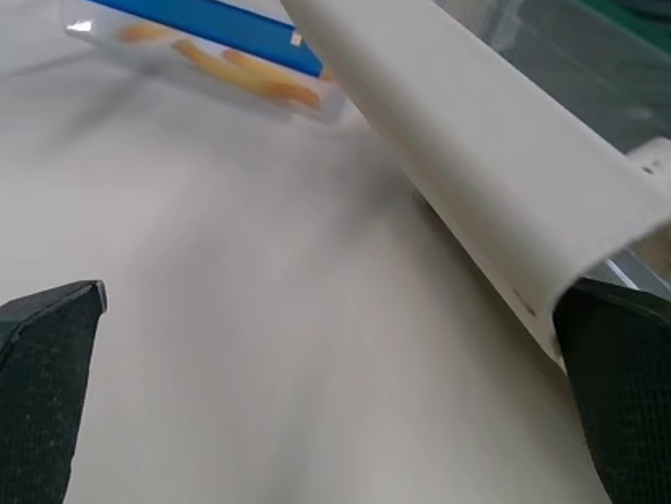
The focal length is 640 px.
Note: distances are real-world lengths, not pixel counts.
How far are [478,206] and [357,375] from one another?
121mm

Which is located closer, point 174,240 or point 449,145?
point 449,145

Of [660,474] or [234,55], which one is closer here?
[660,474]

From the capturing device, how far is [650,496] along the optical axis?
74 millimetres

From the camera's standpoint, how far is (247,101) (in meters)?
0.370

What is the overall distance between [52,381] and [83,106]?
27.2 cm

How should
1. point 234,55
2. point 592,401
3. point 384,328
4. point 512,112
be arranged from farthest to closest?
point 234,55, point 384,328, point 512,112, point 592,401

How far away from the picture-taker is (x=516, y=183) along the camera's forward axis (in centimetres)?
10.3

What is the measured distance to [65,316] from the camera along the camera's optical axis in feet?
0.274

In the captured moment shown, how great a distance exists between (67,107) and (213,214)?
106mm

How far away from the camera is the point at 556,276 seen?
9.2cm

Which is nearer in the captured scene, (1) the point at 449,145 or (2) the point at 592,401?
(2) the point at 592,401

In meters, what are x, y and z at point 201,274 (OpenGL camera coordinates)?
(-0.051, -0.009, -0.242)

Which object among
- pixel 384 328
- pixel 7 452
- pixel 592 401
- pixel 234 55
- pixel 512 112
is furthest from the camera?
pixel 234 55

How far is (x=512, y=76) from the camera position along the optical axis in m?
0.123

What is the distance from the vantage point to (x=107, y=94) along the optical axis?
33.1cm

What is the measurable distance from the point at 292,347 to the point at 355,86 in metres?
0.103

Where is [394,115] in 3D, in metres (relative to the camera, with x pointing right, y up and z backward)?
(0.013, 0.029, -0.139)

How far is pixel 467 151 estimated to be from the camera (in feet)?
0.386

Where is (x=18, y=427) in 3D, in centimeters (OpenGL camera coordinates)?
(-3.5, -1.9, -6.7)

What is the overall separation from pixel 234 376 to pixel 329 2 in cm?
11.6

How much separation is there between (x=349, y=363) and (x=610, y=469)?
0.477 ft

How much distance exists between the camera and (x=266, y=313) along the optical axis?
23.3 centimetres
